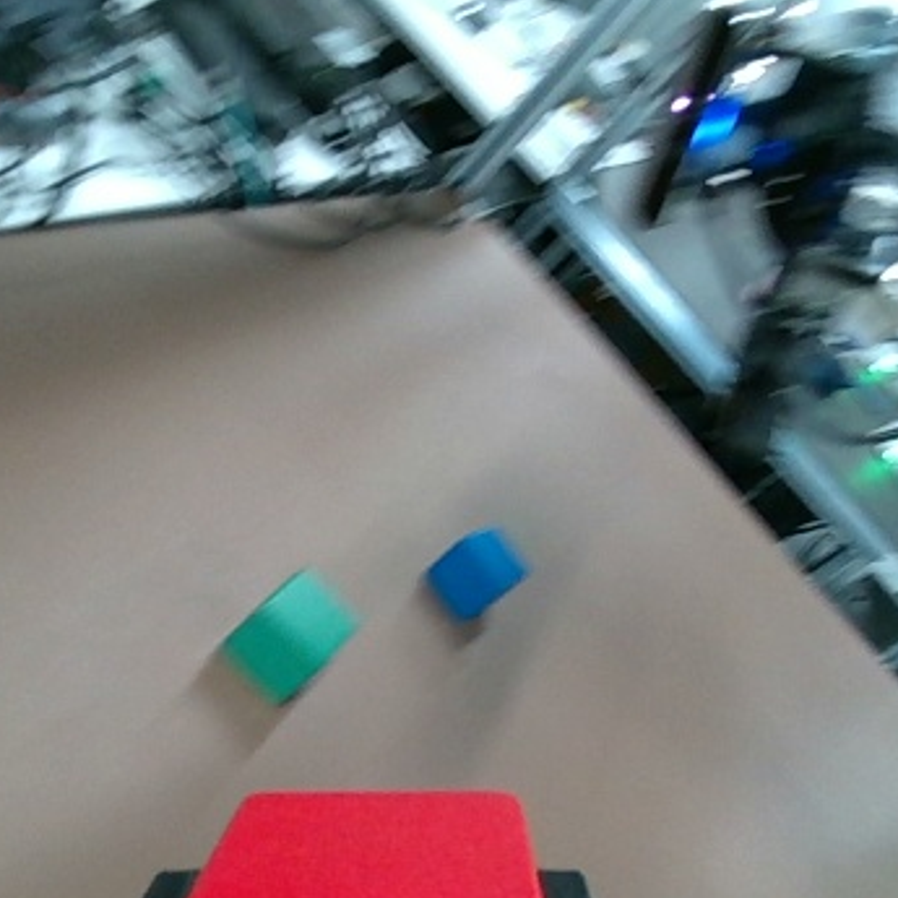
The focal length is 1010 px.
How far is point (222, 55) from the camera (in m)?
1.05
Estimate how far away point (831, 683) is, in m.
1.27
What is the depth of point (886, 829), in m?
1.10
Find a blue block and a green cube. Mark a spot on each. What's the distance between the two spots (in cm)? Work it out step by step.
Blue block: at (482, 568), depth ≈ 76.9 cm
Green cube: at (292, 636), depth ≈ 57.5 cm
Gap in the image plane ≈ 12.3 cm
Depth gap = 76.9 - 57.5 = 19.4 cm
Total distance = √(gap in the image plane² + depth gap²) = √(12.3² + 19.4²) = 23.0 cm
